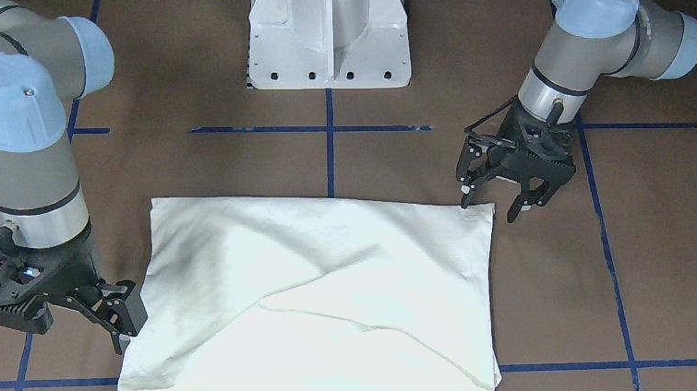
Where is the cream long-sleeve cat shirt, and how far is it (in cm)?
(268, 317), 83.1 cm
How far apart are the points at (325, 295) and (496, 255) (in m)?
0.253
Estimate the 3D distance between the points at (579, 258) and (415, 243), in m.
0.243
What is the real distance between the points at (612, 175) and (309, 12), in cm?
53.4
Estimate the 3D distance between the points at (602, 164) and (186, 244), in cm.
64.2
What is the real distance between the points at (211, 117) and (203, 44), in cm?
15.3
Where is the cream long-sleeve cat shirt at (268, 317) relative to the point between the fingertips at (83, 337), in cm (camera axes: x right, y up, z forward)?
18.7, 1.7, 11.7
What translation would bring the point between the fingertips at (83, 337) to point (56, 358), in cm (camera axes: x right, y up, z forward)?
-8.4, -3.5, 10.8
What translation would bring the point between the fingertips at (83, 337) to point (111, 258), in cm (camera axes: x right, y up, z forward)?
-4.1, 9.7, 17.2
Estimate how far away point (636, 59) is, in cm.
71.9
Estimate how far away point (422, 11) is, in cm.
110.8
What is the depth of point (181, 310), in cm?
84.1
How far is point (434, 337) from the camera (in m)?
0.850
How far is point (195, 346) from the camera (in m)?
0.825
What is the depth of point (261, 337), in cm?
83.0
